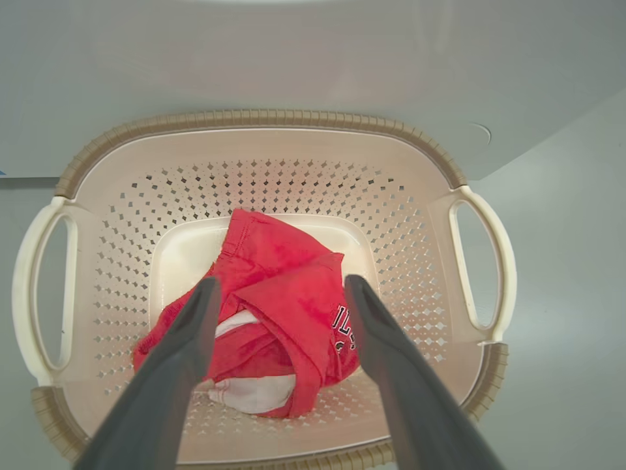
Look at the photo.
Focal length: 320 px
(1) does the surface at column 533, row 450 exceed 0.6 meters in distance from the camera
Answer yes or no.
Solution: no
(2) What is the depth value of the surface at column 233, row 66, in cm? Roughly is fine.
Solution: 17 centimeters
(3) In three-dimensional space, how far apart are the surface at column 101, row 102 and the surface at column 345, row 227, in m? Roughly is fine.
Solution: 0.23 meters
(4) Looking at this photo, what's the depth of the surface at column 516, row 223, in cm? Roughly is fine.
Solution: 40 centimeters
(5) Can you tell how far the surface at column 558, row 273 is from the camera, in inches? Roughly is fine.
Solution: 15 inches
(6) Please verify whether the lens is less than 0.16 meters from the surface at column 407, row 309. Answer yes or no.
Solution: no
